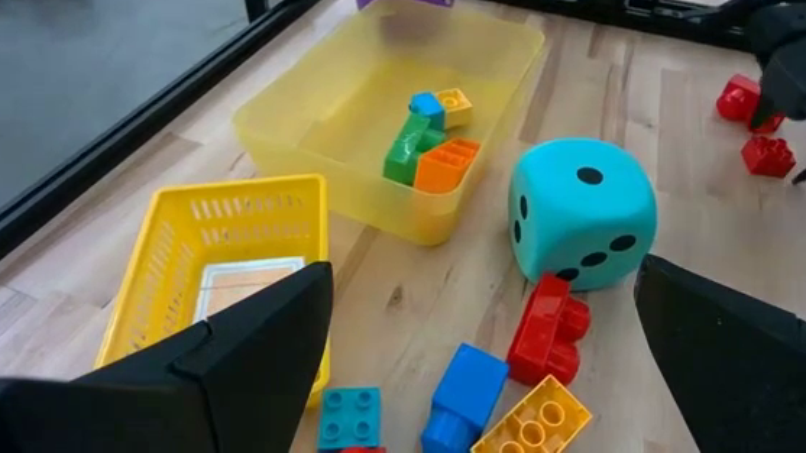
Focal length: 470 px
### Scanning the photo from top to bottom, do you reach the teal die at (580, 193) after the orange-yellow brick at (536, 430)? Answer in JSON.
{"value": "no"}

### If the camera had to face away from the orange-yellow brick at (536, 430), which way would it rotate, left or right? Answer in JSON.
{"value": "left"}

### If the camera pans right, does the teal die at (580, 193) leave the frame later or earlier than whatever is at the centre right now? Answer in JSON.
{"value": "later"}

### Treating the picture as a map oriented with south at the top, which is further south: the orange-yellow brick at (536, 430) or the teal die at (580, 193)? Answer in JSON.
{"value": "the teal die"}

